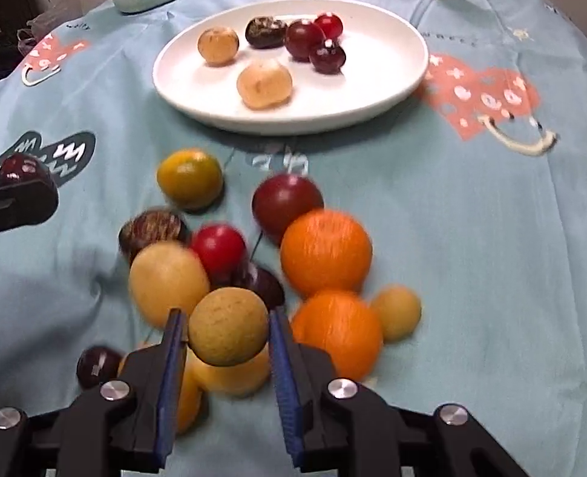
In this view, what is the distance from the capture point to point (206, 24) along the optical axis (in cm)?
36.2

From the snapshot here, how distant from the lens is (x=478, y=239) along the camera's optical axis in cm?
21.0

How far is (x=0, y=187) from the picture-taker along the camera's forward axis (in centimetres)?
11.6

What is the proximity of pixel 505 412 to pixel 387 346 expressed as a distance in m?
0.073

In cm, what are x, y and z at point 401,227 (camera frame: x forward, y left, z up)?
(21.9, -6.6, 0.6)

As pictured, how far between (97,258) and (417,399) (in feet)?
0.677

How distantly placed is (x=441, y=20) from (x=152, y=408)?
0.510 meters

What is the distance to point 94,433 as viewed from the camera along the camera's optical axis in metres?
0.059

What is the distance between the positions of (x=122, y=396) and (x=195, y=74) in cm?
33.4

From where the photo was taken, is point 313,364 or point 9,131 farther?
point 9,131

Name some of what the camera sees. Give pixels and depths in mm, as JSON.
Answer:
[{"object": "tan round fruit", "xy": [228, 325], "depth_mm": 109}, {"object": "light blue cloth", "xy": [537, 217], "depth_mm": 214}, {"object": "small dark fruit", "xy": [98, 365], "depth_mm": 151}]

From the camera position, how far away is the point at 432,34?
0.372m

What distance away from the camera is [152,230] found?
203 mm

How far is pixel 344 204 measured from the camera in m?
0.233

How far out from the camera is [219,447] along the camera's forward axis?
0.490 ft

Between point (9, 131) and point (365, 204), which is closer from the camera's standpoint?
point (365, 204)

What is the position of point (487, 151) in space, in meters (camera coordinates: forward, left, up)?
(0.254, -0.152, 0.064)

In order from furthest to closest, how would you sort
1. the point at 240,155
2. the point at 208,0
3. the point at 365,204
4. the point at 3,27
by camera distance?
the point at 3,27 > the point at 208,0 > the point at 240,155 > the point at 365,204
